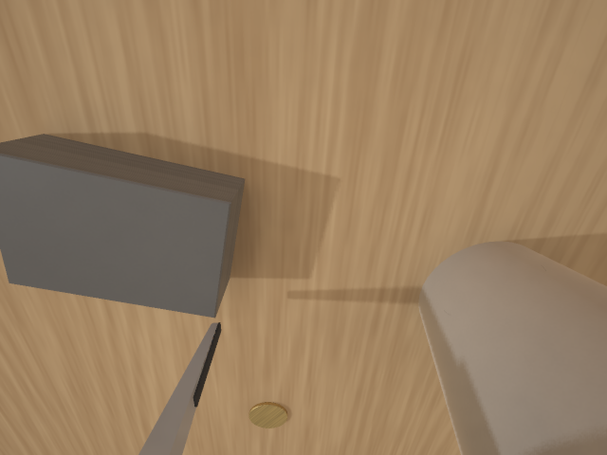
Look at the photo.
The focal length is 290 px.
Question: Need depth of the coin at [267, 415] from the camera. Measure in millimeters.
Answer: Roughly 175 mm.

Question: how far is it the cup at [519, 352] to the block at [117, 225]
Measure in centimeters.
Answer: roughly 12.2 cm

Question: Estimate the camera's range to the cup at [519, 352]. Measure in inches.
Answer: Roughly 3.1 in.

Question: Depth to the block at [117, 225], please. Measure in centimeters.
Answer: I'd say 9.2 cm.

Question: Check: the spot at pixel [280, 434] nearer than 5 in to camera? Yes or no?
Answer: No

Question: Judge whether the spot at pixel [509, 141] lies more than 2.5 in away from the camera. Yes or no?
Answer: Yes

